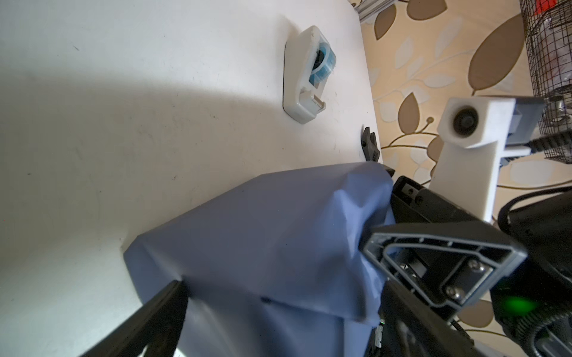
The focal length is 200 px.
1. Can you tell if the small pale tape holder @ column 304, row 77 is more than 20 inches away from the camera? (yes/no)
No
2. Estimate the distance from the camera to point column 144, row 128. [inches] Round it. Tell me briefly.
6 inches.
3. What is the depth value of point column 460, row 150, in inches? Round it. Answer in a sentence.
That's 6 inches.
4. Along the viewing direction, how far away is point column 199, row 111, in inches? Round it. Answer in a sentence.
I'd say 7 inches.
